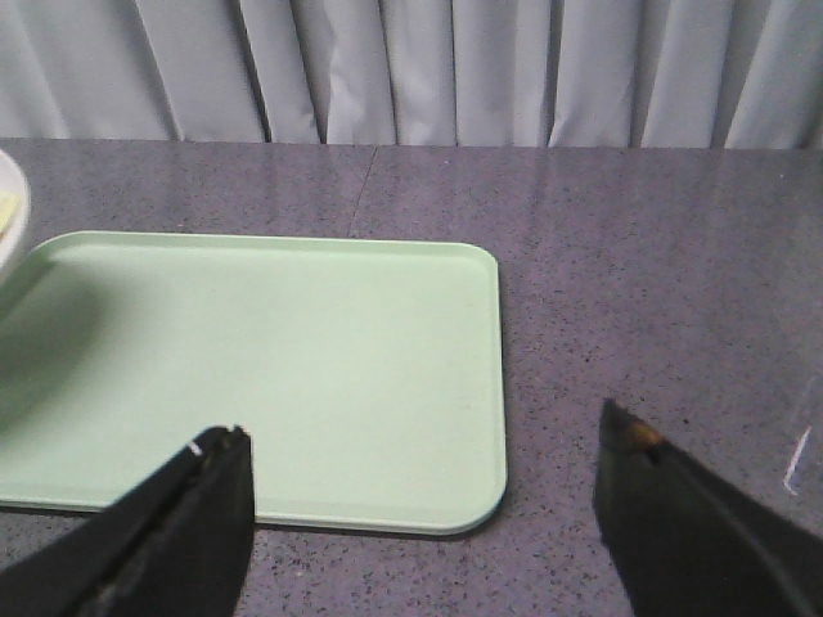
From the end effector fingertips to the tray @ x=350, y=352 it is 0.309 meters.
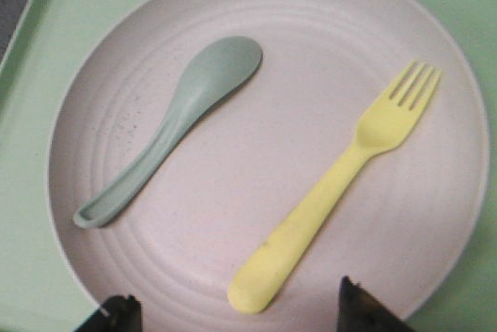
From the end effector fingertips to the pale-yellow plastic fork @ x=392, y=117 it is 0.173 meters.
